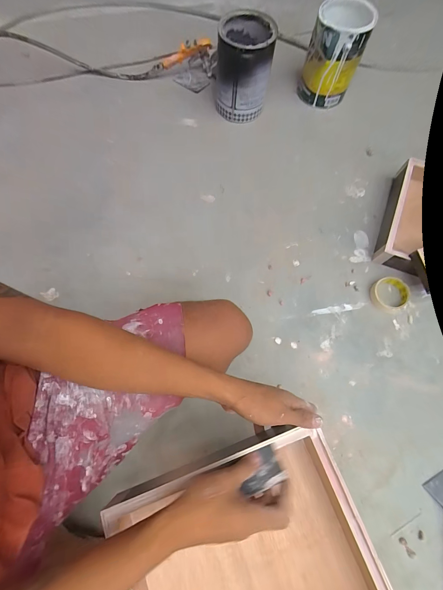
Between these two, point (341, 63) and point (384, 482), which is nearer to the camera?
point (384, 482)

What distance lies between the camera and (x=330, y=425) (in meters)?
0.61

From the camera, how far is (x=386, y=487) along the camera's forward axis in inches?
22.64

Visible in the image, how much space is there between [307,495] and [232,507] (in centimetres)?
16.1

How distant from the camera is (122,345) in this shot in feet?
1.06

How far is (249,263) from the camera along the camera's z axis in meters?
0.74

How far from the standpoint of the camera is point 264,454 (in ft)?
1.16

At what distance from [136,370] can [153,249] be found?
48.7 cm

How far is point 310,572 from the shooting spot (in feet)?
1.14

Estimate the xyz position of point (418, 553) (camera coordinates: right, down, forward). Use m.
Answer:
(0.409, 0.540, 0.534)

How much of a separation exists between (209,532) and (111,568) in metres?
0.10

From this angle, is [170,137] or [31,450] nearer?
[31,450]

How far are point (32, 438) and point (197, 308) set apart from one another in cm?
28.4

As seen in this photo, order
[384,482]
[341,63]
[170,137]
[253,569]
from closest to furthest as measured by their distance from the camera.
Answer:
1. [253,569]
2. [384,482]
3. [341,63]
4. [170,137]

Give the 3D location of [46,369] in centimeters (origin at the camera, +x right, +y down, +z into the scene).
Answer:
(-20.8, 9.0, 30.6)

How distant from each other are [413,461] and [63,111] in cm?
149.3

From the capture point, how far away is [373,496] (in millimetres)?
570

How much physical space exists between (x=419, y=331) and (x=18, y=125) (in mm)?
1466

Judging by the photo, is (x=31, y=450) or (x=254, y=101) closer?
(x=31, y=450)

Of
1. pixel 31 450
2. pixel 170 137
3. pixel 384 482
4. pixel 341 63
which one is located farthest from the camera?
pixel 170 137

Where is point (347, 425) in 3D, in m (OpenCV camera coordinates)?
(0.293, 0.306, 0.610)

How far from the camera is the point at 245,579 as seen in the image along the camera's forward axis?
1.131 ft

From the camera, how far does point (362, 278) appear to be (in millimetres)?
736
